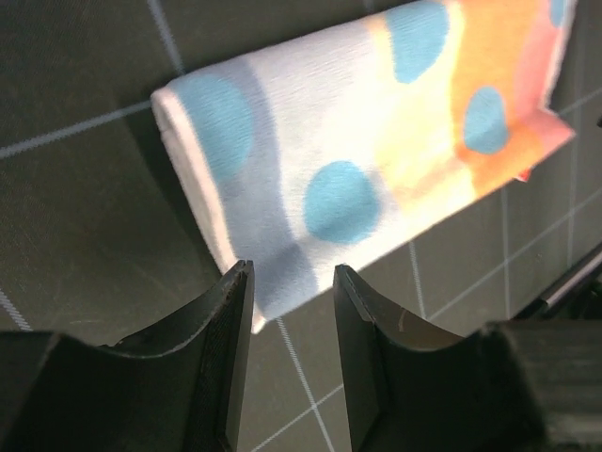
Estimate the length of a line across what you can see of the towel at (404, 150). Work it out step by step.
True size ~ 12.5 cm
Endpoints: (342, 24), (440, 221)
Size in pixels = sqrt((440 - 342)**2 + (221 - 24)**2) = 220 px
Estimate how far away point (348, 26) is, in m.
0.171
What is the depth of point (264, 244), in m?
0.178
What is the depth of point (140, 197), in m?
0.166
